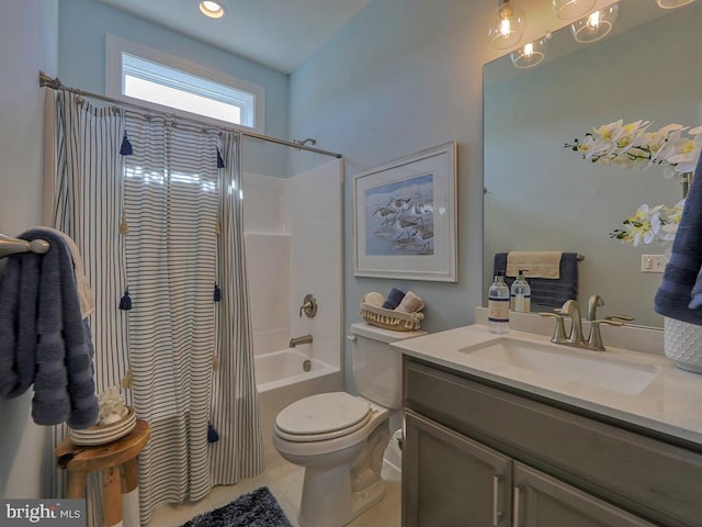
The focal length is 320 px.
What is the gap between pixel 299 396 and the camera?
204cm

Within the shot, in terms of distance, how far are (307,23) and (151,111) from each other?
51.8 inches

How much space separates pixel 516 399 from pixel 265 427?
1.55 meters

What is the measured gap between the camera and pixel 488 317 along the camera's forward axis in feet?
4.39

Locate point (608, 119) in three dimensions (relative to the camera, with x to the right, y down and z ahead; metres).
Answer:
(0.91, -0.51, 1.12)

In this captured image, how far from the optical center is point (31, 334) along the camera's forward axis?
625mm

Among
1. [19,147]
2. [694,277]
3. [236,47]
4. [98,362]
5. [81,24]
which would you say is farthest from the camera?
[236,47]

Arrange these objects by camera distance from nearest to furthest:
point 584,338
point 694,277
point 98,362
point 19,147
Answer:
point 694,277, point 19,147, point 584,338, point 98,362

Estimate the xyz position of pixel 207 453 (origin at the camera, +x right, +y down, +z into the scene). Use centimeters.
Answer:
(-75, 99, 166)

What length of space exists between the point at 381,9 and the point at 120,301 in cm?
217

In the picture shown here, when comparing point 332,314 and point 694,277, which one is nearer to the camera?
point 694,277

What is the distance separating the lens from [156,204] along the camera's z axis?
5.04ft

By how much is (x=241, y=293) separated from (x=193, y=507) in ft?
3.49

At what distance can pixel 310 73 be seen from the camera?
2.58 m

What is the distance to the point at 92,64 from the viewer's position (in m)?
2.04

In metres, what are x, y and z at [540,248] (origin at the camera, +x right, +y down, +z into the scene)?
(0.76, -0.06, 1.28)

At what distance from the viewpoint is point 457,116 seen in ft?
5.08

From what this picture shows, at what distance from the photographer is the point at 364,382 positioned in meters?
1.68

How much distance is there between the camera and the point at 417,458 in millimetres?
1096

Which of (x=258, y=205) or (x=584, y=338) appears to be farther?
(x=258, y=205)

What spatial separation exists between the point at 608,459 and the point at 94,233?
1900mm

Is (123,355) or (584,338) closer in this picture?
(584,338)

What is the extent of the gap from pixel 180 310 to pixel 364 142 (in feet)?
4.81
